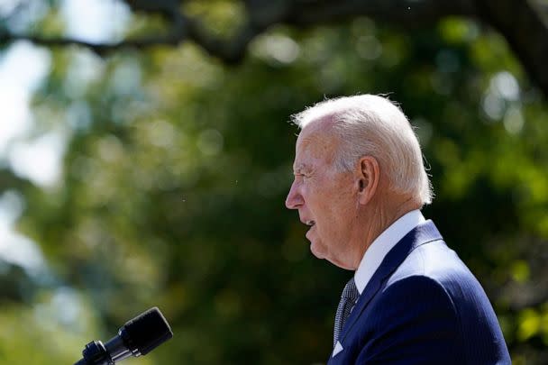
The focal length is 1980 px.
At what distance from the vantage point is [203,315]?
1032 inches

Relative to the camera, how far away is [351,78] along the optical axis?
2277 cm

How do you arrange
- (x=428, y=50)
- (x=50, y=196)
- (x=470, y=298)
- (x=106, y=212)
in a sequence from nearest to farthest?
(x=470, y=298), (x=428, y=50), (x=106, y=212), (x=50, y=196)

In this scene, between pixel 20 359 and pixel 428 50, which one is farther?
pixel 428 50

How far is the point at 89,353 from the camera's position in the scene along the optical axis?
4820mm

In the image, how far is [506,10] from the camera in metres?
10.9

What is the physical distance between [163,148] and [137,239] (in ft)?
7.45

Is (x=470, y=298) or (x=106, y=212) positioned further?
(x=106, y=212)

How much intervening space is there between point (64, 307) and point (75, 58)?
8852 mm

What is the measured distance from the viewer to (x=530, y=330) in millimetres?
8367

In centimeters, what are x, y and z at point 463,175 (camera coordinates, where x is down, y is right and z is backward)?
(-6, 158, -1653)

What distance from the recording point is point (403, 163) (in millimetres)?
4824

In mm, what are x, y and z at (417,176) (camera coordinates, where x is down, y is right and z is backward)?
(-16, 354, -4883)

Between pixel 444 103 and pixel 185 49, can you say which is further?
pixel 185 49

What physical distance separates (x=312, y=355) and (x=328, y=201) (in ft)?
62.2

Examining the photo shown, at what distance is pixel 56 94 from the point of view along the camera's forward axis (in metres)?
32.0

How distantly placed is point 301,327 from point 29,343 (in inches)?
220

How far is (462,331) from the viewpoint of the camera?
4.30 m

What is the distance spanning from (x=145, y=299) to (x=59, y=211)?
569cm

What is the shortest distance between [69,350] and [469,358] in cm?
1530

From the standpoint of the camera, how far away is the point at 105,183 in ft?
98.6

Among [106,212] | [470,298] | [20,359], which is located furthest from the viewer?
[106,212]

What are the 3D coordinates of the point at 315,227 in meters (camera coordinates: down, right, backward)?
(0.12, 0.11, -5.09)
